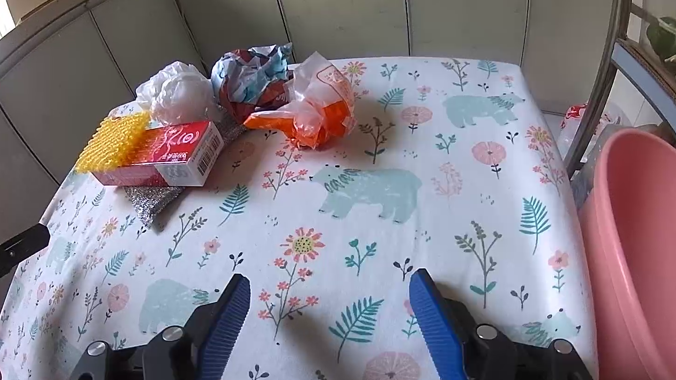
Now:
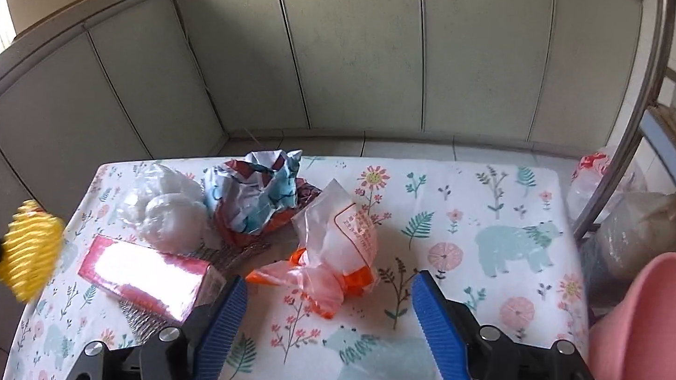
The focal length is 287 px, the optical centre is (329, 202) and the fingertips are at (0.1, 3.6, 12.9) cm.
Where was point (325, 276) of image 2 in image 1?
[308, 108]
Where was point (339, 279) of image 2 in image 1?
[320, 111]
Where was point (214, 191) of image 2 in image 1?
[221, 72]
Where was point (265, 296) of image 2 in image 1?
[259, 152]
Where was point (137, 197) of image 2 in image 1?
[154, 81]
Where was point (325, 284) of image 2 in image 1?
[308, 115]
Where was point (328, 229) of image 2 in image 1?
[312, 81]
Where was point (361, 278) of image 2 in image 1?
[339, 110]
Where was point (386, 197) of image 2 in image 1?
[364, 81]
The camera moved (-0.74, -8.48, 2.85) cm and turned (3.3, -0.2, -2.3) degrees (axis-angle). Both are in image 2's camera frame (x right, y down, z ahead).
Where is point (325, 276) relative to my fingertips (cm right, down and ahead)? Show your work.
In image 1: (308, 108)
Lens distortion: small
Without the rotation = (308, 108) rotated by (-3.3, 0.2, 2.3) degrees = (313, 125)
Disparity in y = 125 - 276 = -151 px
Pixels from centre = 125 - 202 = -77 px
Depth = (focal length * move down - pixels from centre * move ahead) / disparity = (287 * (-8.48) - (-77) * 2.85) / (-151) = (-2433.76 - (-219.45)) / (-151) = -2214.31 / (-151) = 14.7 cm
Right of the camera = (x - centre x) * depth / focal length = (325 - 329) * 14.7 / 287 = -0.2 cm
Down from the camera = (y - centre y) * depth / focal length = (276 - 202) * 14.7 / 287 = 3.8 cm
From the fingertips = (right, down, depth) - fingertips = (-0.2, 3.8, 14.7) - (0.1, 3.6, 12.9) = (-0.3, 0.2, 1.8) cm
Between the fingers? no
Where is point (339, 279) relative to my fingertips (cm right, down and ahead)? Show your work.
In image 1: (320, 111)
Lens distortion: small
Without the rotation = (320, 111) rotated by (-3.3, 0.2, 2.3) degrees = (324, 129)
Disparity in y = 129 - 279 = -150 px
Pixels from centre = 129 - 202 = -73 px
Depth = (focal length * move down - pixels from centre * move ahead) / disparity = (287 * (-8.48) - (-73) * 2.85) / (-150) = (-2433.76 - (-208.05)) / (-150) = -2225.71 / (-150) = 14.8 cm
Right of the camera = (x - centre x) * depth / focal length = (339 - 329) * 14.8 / 287 = 0.5 cm
Down from the camera = (y - centre y) * depth / focal length = (279 - 202) * 14.8 / 287 = 4.0 cm
From the fingertips = (right, down, depth) - fingertips = (0.5, 4.0, 14.8) - (0.1, 3.6, 12.9) = (0.4, 0.4, 1.9) cm
Between the fingers? no
